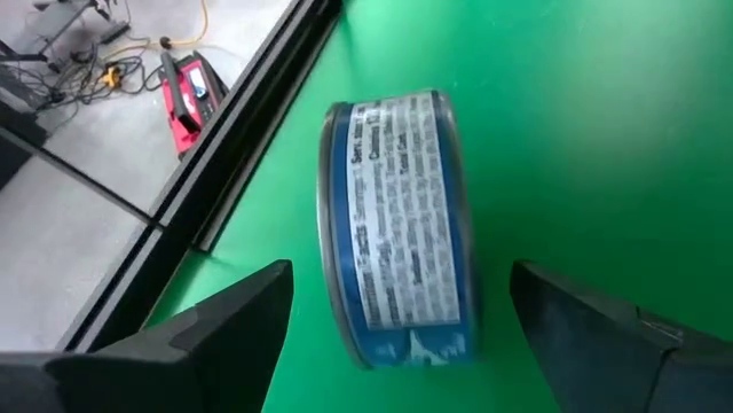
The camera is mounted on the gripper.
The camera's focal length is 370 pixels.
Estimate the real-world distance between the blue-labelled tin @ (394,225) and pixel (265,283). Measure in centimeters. About 3.4 cm.
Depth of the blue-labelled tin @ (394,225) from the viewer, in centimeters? About 9.3 cm.
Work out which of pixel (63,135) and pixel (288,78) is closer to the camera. Pixel (288,78).
